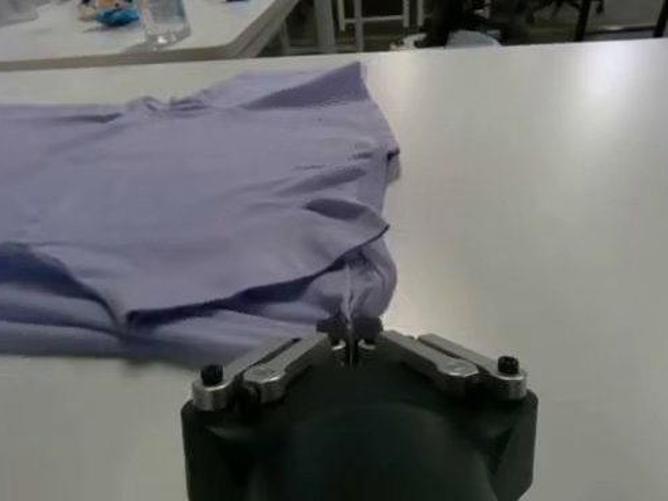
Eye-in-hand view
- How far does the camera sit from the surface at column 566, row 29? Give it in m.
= 2.96
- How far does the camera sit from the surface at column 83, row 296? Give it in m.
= 0.27
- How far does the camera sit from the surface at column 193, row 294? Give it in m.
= 0.27
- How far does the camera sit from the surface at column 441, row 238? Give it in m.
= 0.28
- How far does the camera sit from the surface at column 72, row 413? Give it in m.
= 0.21
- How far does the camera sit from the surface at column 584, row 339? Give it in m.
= 0.21
